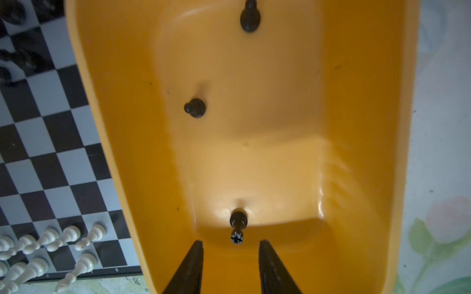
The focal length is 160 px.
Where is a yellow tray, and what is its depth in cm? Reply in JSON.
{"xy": [280, 102], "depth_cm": 14.1}
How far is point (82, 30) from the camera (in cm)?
8.7
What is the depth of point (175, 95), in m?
0.148
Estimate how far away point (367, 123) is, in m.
0.100
